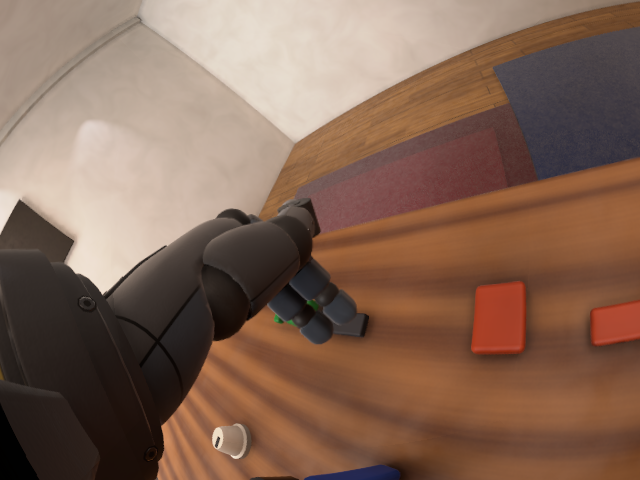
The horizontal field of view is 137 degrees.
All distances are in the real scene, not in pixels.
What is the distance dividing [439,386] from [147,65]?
11.699 ft

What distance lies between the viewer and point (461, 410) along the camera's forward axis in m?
0.124

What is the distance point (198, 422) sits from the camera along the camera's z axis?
308mm

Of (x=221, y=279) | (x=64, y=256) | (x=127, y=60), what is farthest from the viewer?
(x=127, y=60)

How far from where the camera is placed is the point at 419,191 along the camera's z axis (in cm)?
134.3

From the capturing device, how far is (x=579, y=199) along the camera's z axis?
124 mm

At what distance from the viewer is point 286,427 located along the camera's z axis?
0.207 metres

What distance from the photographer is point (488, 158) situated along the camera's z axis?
109.4cm

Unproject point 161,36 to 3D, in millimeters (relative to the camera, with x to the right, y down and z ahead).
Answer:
(-2007, -2577, 2252)

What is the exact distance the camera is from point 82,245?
65.16 inches

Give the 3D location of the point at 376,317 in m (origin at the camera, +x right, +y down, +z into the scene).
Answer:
(0.047, 0.065, 0.212)

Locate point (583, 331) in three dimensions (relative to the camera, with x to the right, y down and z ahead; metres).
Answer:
(0.150, 0.052, 0.092)

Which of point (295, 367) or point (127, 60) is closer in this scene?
point (295, 367)

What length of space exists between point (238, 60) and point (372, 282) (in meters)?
3.278

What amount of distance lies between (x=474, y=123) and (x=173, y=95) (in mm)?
2941

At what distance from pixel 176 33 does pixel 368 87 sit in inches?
96.25

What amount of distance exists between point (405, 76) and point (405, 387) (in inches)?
111.36

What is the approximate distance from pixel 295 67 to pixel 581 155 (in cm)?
272.2

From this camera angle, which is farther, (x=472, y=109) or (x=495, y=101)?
(x=472, y=109)

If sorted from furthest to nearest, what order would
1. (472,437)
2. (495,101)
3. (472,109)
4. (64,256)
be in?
(64,256) → (472,109) → (495,101) → (472,437)

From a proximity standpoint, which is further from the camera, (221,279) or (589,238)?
(589,238)

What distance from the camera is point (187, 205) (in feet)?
7.941

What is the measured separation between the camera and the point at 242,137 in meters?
2.972
